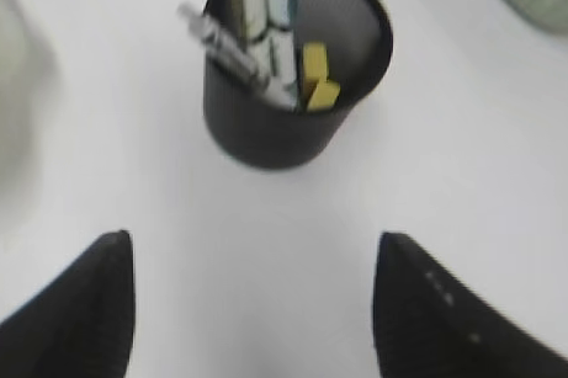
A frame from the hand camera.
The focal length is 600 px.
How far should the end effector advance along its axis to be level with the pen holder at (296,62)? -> Approximately 215 millimetres.
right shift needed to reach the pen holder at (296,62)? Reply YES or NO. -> YES
